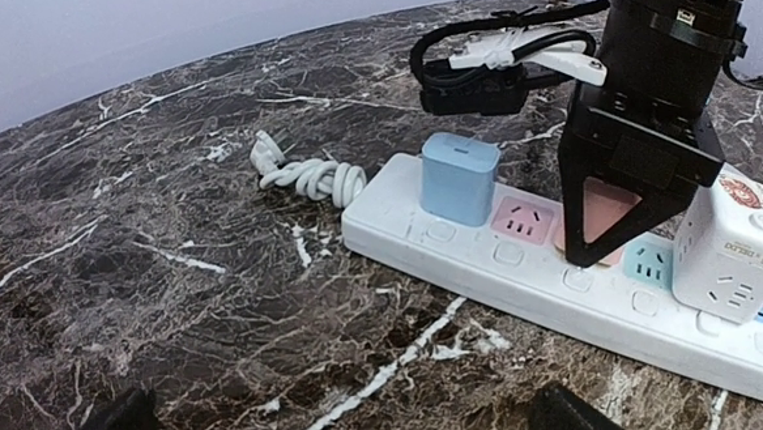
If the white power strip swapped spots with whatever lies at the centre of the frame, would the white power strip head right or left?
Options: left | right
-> left
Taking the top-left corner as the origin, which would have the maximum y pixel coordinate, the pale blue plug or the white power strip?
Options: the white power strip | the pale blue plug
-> the white power strip
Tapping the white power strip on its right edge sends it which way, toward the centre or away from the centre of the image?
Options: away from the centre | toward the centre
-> toward the centre
